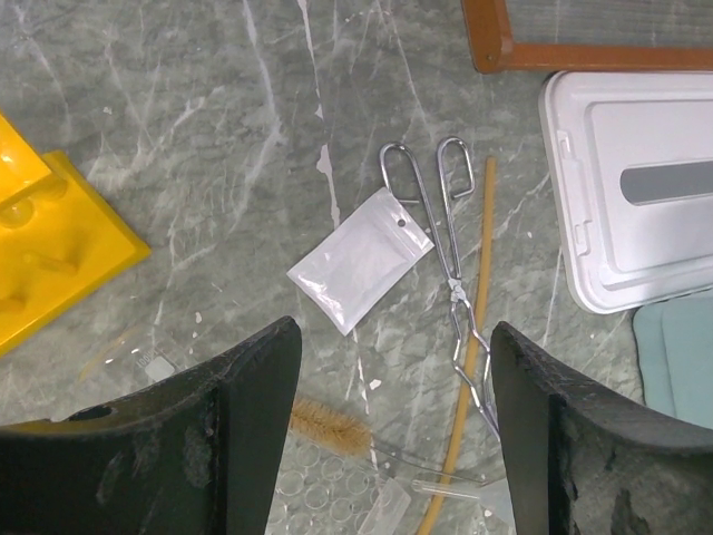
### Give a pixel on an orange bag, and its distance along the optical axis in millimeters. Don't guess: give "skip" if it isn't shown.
skip

### Do you have the packet in sight? Reply YES or NO.
YES.

